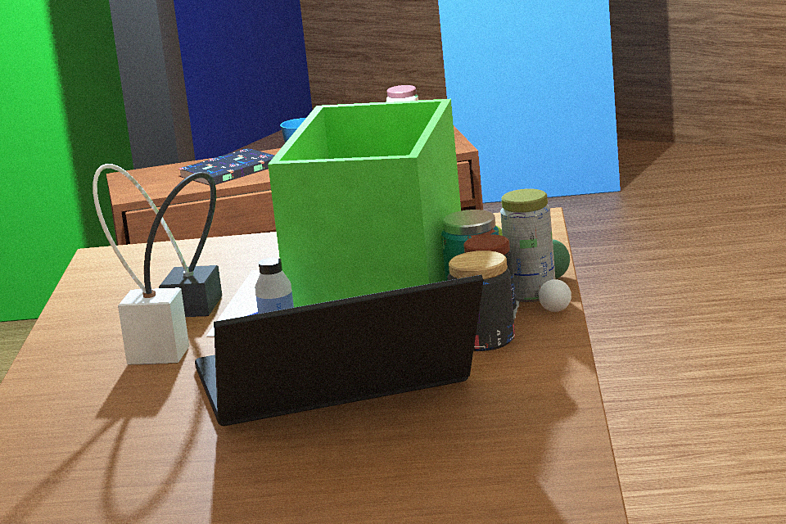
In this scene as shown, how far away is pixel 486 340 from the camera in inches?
92.54

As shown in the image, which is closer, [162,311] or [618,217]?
[162,311]

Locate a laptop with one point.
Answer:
(341, 350)

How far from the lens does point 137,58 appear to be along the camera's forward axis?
4343 mm

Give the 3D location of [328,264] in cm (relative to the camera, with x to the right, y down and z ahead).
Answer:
(-8.6, 0.4, 249.8)

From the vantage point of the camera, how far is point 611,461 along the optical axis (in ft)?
6.637

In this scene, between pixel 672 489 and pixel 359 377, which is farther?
pixel 672 489

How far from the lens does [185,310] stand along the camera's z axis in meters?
2.585

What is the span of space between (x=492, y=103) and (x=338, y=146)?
105.79 inches

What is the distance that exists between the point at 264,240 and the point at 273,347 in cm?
78.2

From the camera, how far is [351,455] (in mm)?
2103

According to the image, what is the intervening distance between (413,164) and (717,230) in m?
2.761

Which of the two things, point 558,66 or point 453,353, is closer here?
point 453,353

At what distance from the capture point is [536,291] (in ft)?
8.189

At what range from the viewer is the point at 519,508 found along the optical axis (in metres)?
1.939

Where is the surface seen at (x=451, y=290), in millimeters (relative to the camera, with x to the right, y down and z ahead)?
(66, 32, 2118)

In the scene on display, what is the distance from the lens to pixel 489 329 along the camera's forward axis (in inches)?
92.38

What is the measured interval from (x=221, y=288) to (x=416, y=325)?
1.854 feet
